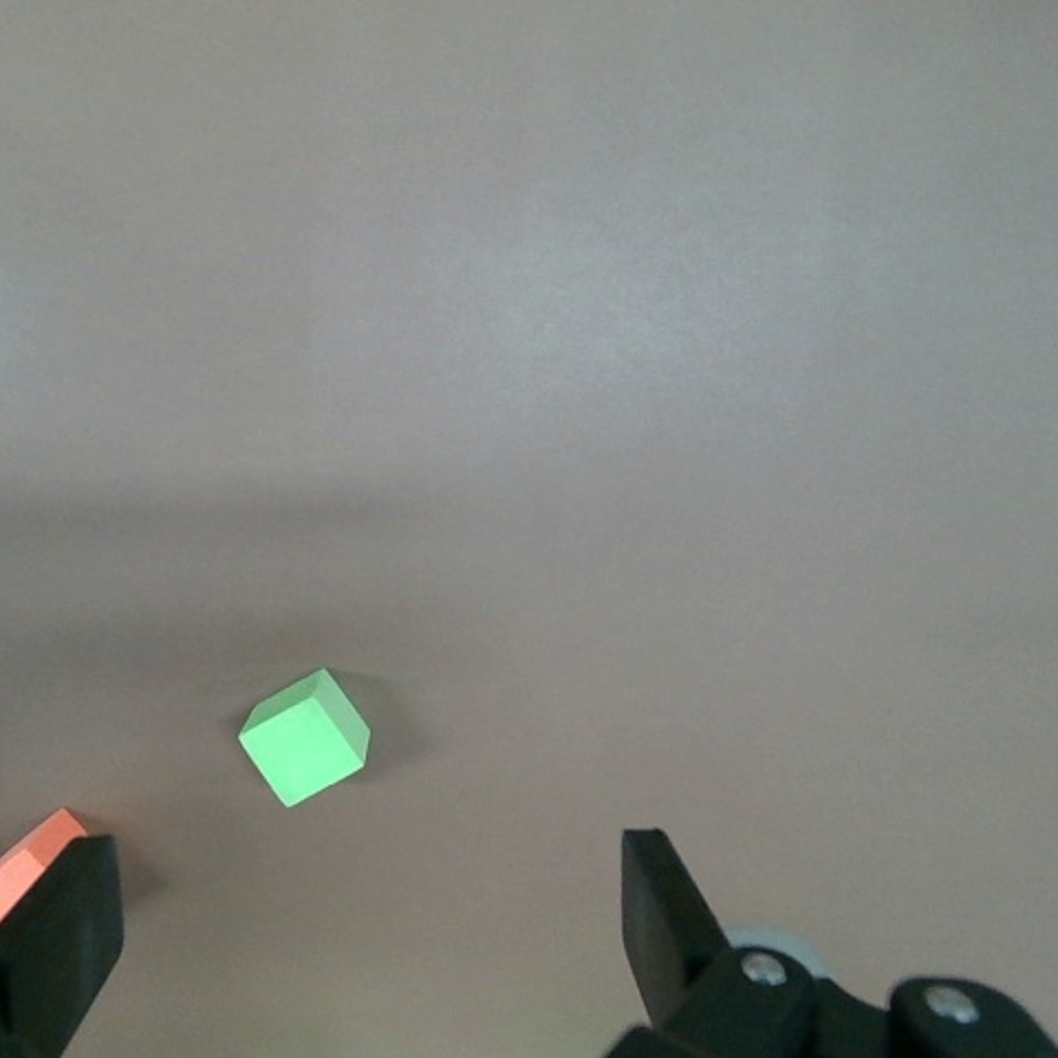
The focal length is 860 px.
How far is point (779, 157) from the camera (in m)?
0.544
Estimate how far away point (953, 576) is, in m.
0.588
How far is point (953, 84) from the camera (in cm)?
53.4
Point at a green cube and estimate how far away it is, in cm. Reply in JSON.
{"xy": [305, 737], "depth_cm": 55.3}
